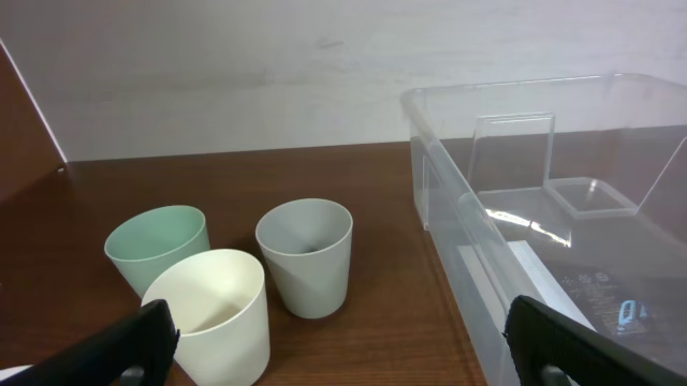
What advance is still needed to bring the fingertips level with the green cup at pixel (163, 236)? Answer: around 20.2 centimetres
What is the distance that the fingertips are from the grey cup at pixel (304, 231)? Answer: around 23.0 centimetres
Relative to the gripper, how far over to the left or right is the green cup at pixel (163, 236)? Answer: left by 16.9 centimetres
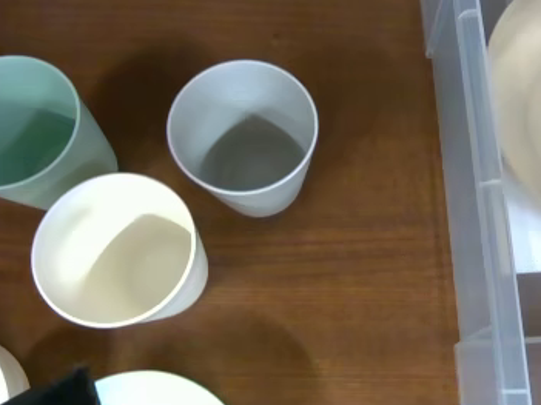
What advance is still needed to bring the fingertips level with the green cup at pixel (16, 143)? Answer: around 22.6 centimetres
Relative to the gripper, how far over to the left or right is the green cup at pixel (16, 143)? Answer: left by 20.5 centimetres
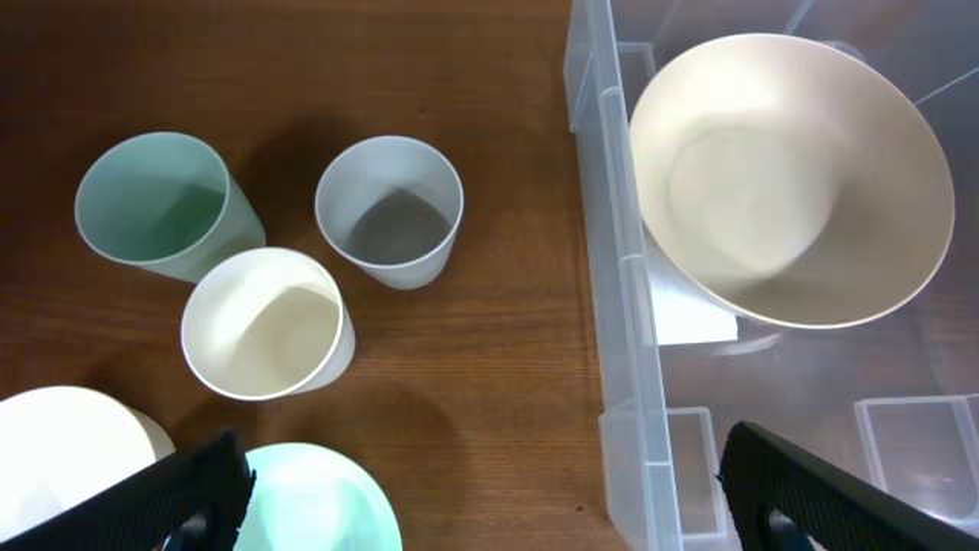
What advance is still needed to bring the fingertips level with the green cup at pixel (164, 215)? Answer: around 22.4 centimetres
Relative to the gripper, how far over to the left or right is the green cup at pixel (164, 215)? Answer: left by 20.5 centimetres
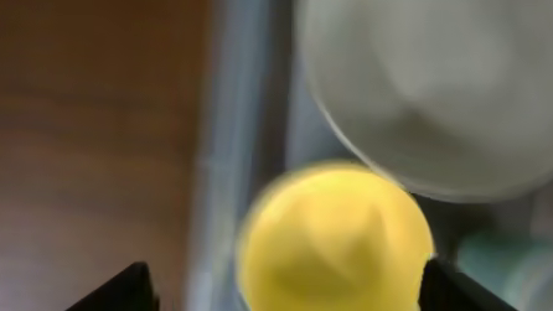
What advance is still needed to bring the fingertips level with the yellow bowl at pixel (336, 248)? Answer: around 15.4 centimetres
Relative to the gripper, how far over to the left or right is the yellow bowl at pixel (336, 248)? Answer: right by 3.2 centimetres
